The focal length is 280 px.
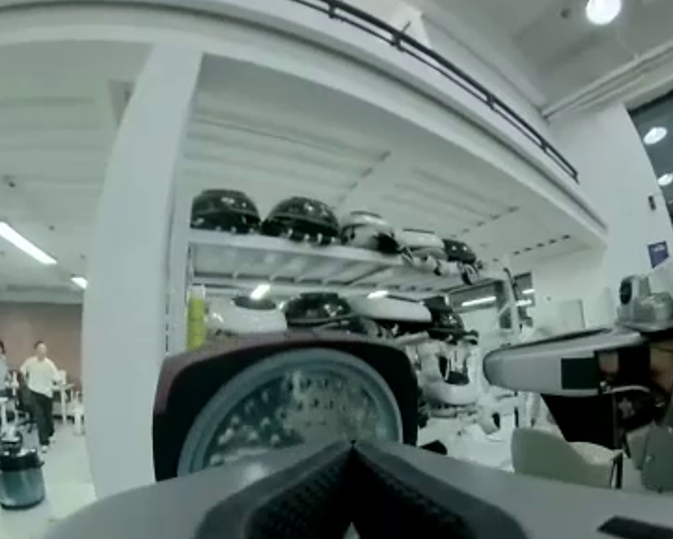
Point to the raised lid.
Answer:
(289, 407)

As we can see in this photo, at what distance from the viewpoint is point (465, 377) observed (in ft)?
4.74

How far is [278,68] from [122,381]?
4.419 feet

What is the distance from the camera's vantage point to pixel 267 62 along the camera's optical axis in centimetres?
112.0

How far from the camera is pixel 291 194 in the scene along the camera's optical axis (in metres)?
2.70

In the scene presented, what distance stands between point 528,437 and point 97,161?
311.6cm

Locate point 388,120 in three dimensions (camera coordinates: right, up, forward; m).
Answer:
(0.284, 0.839, 1.487)

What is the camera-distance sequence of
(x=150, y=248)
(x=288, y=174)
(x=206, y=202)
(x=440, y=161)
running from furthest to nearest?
(x=288, y=174)
(x=440, y=161)
(x=206, y=202)
(x=150, y=248)

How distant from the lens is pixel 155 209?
0.76m

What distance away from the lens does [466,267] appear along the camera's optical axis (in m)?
1.51

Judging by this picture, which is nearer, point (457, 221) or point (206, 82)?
point (206, 82)

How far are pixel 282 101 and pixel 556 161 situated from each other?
403.8cm

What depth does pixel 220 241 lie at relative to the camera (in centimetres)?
95.0

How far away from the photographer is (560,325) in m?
3.50

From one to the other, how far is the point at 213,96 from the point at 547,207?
118.72 inches

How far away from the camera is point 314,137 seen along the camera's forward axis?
1.94 metres

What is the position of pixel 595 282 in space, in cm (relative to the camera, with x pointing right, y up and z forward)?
(396.0, -10.1, 338.5)

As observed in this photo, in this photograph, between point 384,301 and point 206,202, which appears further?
point 384,301
